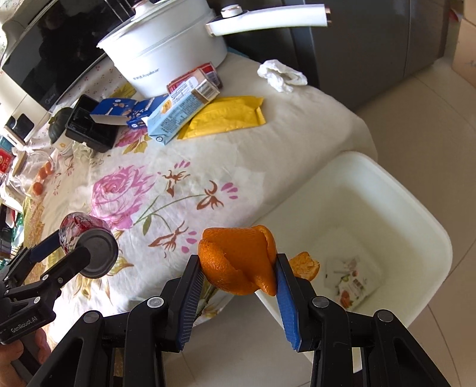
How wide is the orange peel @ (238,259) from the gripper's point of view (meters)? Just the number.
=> 0.041
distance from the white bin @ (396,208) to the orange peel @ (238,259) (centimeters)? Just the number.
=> 25.7
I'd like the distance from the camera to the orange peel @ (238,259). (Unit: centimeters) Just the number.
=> 10.8
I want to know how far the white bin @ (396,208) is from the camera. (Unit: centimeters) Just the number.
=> 23.8
